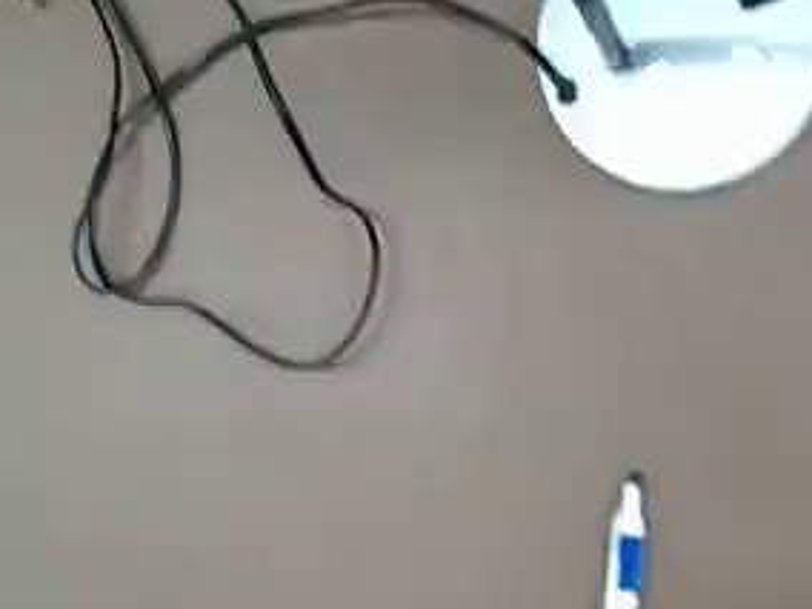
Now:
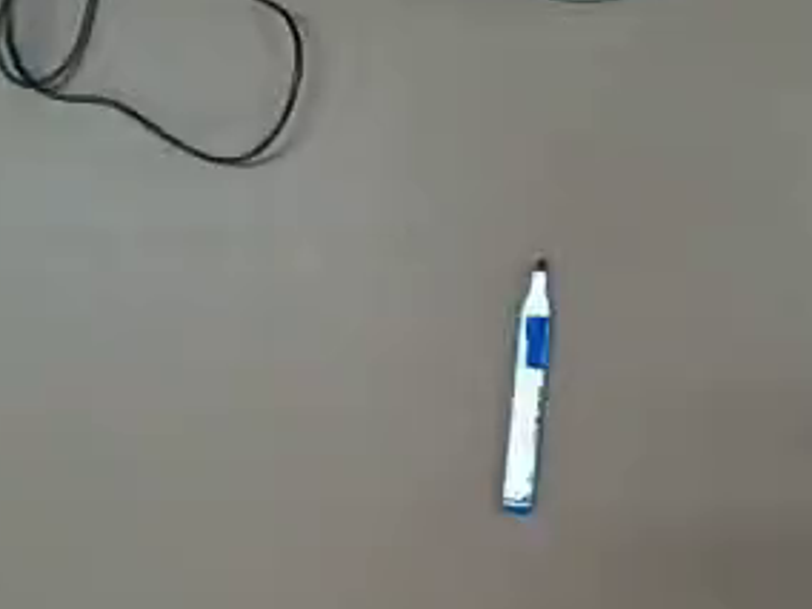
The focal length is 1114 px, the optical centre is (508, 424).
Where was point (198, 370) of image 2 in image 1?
[268, 583]
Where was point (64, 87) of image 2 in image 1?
[141, 290]
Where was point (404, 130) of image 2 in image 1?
[487, 331]
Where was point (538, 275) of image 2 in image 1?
[631, 489]
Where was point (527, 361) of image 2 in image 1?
[619, 584]
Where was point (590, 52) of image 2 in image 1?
[686, 248]
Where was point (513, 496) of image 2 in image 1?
out of view
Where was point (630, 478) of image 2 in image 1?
out of view
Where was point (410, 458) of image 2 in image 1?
out of view
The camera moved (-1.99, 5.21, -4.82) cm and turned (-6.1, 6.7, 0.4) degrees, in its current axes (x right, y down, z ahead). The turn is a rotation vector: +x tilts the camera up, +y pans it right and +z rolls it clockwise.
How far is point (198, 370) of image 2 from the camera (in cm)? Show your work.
Same point in image 1: (268, 583)
Lens distortion: small
With the camera's turn undone = (268, 583) rotated by (6.1, -6.7, -0.4) degrees = (131, 469)
Shift in y = 469 - 370 = 99 px
Pixels from centre = 469 - 424 = 45 px
Depth = (focal length · move down - pixels from centre · move ahead) / shift = (1114 · 5.21 - 45 · (-4.82)) / 99 = (5803.94 - (-216.9)) / 99 = 6020.84 / 99 = 60.8 cm
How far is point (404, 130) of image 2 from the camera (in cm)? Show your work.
Same point in image 1: (487, 331)
Lens distortion: small
With the camera's turn undone = (487, 331) rotated by (6.1, -6.7, -0.4) degrees = (353, 209)
Shift in y = 209 - 130 = 79 px
Pixels from centre = 209 - 424 = -215 px
Depth = (focal length · move down - pixels from centre · move ahead) / shift = (1114 · 5.21 - (-215) · (-4.82)) / 79 = (5803.94 - 1036.3) / 79 = 4767.64 / 79 = 60.3 cm
